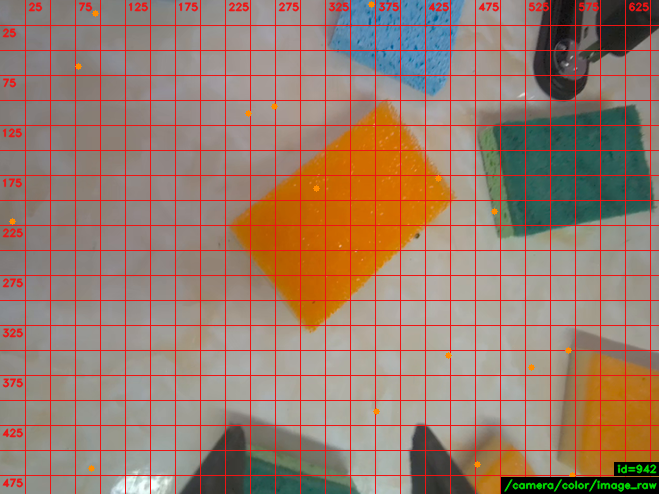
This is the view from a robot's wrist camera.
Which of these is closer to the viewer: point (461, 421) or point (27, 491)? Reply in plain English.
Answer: Of point (461, 421) and point (27, 491), nearest the camera position is point (27, 491).
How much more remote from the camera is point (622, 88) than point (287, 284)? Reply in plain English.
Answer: The depth of point (622, 88) exceeds that of point (287, 284) by 9.6cm.
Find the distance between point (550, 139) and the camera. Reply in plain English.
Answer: The z-distance from the camera to point (550, 139) is 22.8cm.
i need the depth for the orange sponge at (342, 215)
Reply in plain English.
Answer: The z-distance from the camera to the orange sponge at (342, 215) is 19.0cm.
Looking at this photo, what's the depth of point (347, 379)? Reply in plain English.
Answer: In this image, the depth of point (347, 379) is roughly 20.0cm.
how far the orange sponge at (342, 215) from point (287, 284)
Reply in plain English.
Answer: A string stretched from the orange sponge at (342, 215) to point (287, 284) would measure 4.6cm.
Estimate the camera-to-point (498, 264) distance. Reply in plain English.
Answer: Point (498, 264) has a depth from the camera of 23.3cm.
